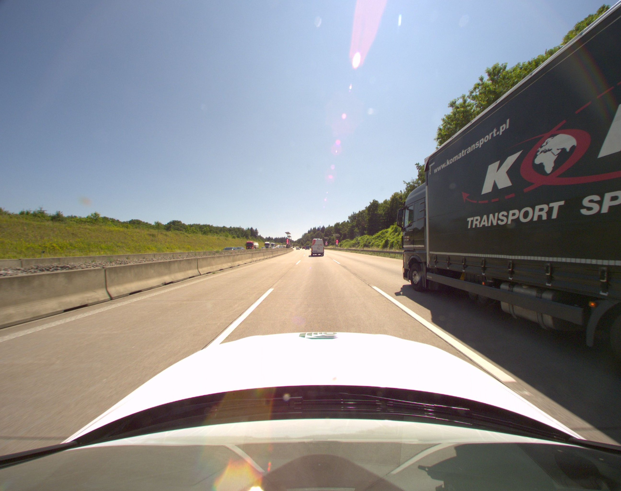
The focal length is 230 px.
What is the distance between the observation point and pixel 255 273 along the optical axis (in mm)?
13920

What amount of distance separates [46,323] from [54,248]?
3340cm

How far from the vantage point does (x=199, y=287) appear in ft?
30.3

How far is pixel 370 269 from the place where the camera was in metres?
14.8

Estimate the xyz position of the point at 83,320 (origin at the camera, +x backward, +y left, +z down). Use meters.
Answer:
(-5.22, 5.20, 1.69)

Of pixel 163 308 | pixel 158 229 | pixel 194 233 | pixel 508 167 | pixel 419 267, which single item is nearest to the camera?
pixel 508 167

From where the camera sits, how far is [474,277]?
5.58m

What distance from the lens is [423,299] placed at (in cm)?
632

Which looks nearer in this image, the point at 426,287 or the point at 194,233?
the point at 426,287

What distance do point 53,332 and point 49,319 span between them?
133 centimetres

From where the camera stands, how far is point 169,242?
53.0 meters

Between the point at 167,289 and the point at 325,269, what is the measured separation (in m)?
8.94

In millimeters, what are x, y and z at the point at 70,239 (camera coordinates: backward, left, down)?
(-30985, 32650, -608)

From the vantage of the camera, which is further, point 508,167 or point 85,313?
point 85,313

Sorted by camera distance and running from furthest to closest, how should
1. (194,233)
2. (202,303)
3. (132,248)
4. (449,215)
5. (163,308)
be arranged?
(194,233)
(132,248)
(202,303)
(163,308)
(449,215)

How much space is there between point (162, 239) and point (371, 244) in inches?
1850

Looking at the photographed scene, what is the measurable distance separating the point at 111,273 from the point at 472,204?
10230 mm

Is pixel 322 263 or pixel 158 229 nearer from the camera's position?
pixel 322 263

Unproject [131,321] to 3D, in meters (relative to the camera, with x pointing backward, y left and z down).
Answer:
(-4.96, 3.91, 1.64)

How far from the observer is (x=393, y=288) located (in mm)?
8041

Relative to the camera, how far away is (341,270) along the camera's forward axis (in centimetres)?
1450

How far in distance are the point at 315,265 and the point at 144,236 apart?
4432 centimetres

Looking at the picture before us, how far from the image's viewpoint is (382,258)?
85.3 ft
